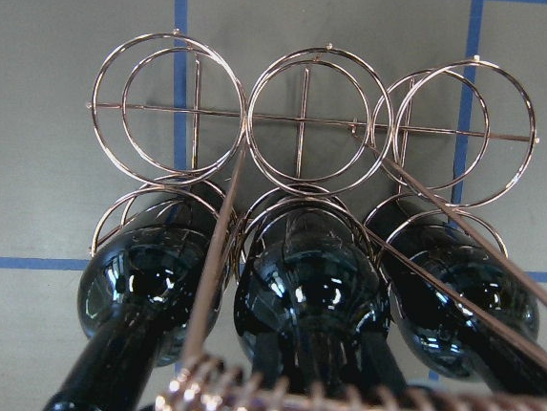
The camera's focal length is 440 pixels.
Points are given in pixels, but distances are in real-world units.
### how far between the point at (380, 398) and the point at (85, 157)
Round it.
33 cm

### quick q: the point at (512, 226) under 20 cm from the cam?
No

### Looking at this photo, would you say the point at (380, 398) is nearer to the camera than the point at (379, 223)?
Yes

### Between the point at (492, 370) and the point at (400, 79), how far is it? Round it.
24 cm

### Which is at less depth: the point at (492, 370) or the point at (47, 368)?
The point at (492, 370)

